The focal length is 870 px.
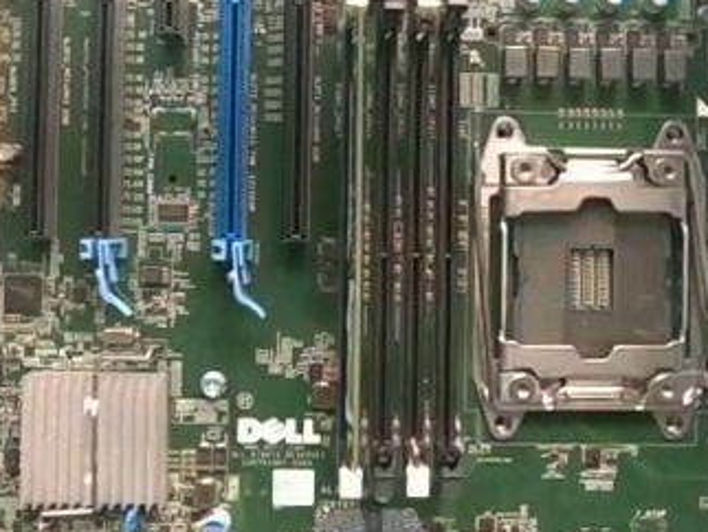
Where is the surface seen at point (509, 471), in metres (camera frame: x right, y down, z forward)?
(0.050, 0.066, 0.287)

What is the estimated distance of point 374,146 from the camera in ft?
0.92

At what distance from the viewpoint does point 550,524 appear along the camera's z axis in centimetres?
28.8

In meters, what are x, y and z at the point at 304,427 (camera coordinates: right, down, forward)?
(-0.016, 0.052, 0.283)

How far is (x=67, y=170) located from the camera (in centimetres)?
27.6

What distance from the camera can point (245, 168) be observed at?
275 mm

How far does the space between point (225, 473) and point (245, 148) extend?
10.5 centimetres

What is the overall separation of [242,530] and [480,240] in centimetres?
12.1

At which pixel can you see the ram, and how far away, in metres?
(357,238), 0.277 metres

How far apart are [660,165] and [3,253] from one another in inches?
8.43

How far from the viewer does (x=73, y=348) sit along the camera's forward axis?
0.912 ft

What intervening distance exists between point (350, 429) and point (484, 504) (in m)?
0.05

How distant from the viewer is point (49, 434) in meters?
0.27

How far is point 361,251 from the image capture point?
0.915 feet

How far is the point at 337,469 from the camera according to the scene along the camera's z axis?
28.3 centimetres
